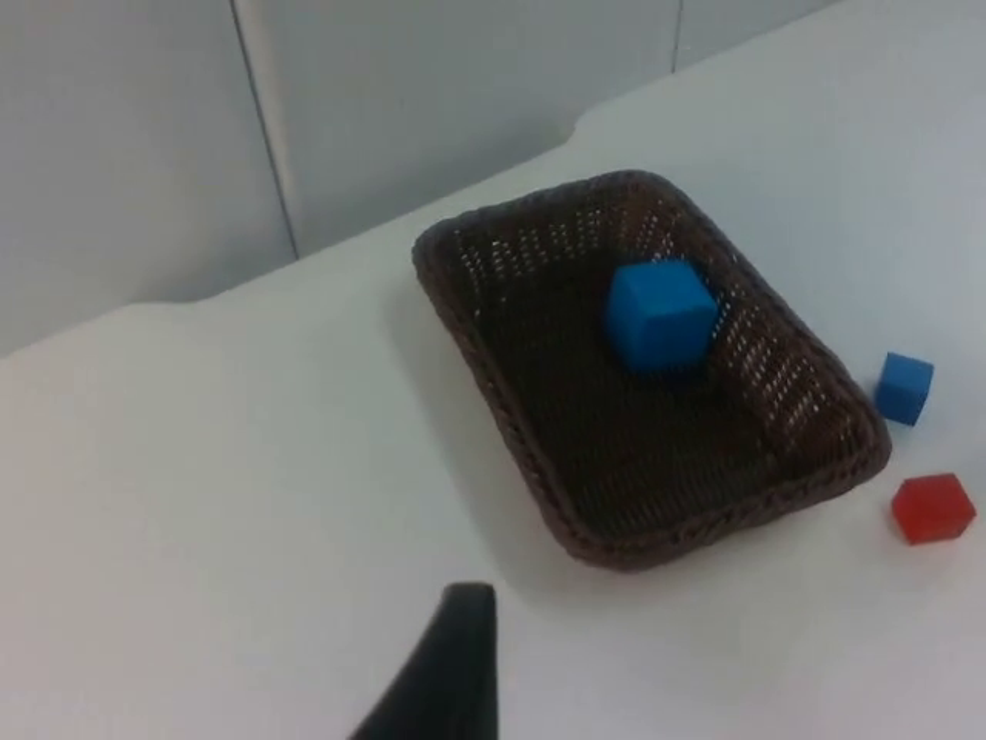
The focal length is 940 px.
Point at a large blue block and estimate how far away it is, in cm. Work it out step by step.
Location: (660, 312)
Edges: (605, 323), (716, 304)
Span in pixels = sqrt((716 - 605)^2 + (323 - 304)^2) = 113 px
Real span: about 7.5 cm
Distance = focal length * real span / span in pixels = 940 * 7.5 / 113 = 62.4 cm
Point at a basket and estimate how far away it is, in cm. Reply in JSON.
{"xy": [646, 372], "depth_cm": 60.3}
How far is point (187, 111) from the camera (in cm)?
61.6
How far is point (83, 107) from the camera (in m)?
0.574
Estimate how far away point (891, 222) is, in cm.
72.8
